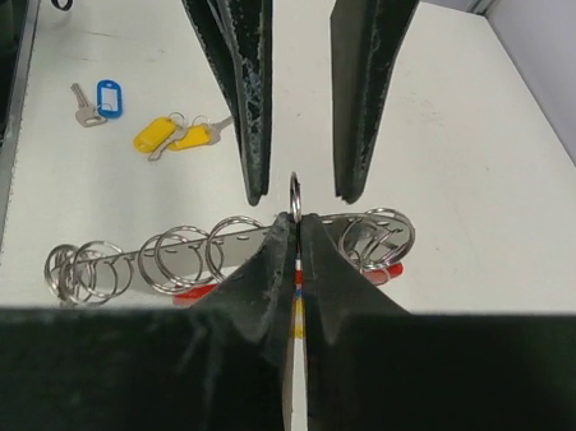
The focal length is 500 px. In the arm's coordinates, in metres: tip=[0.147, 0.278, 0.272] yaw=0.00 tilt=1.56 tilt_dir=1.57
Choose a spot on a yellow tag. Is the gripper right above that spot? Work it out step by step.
Yellow tag: pixel (159, 130)
Spot straight below the gripper: (299, 224)
Gap right in the image ≈ -0.049 m
Gap up in the image ≈ 0.238 m
Image right, in the arm's axes = (cos(yaw), sin(yaw)) = (cos(0.00), sin(0.00)) = (1.000, 0.000)
Image up, in the arm's axes = (-sin(yaw), cos(yaw)) = (0.000, 1.000)
Move = gap right × image right + gap up × image up = -0.049 × (1.000, 0.000) + 0.238 × (0.000, 1.000) = (-0.049, 0.238) m
New position = tip + move = (0.147, 0.278) + (-0.049, 0.238) = (0.098, 0.516) m
Distance to move = √((-0.049)² + 0.238²) = 0.243 m
Lined up (within 0.02 m)? 0.243 ≥ 0.02, so no
